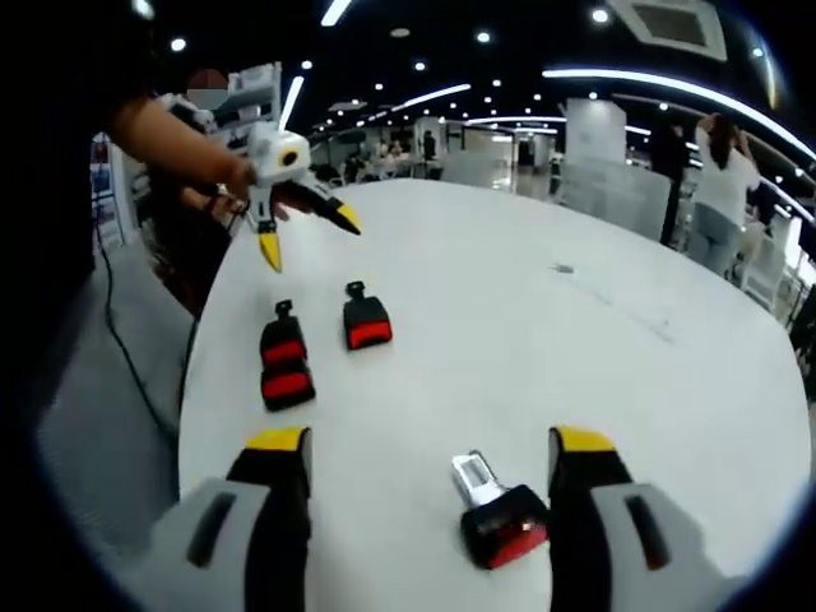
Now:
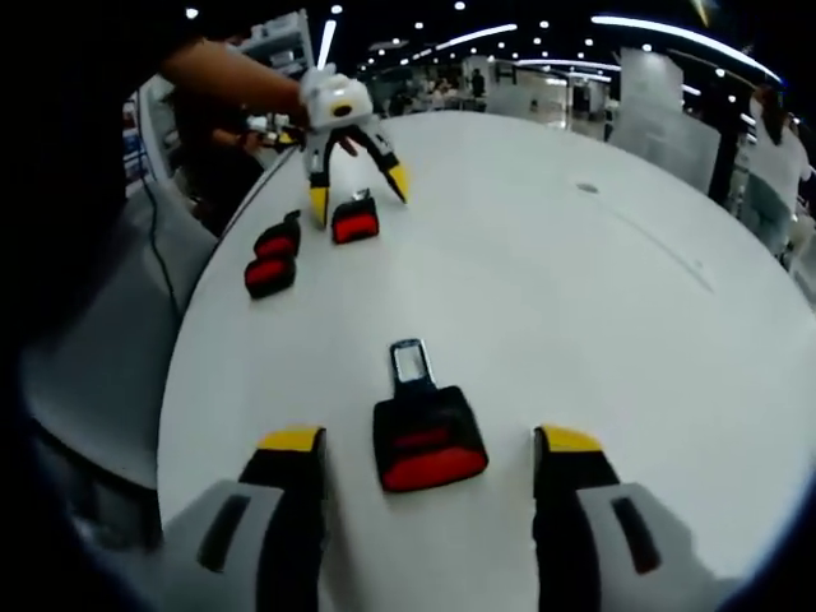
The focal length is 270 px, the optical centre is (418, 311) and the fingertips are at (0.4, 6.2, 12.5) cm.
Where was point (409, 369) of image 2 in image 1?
[474, 478]
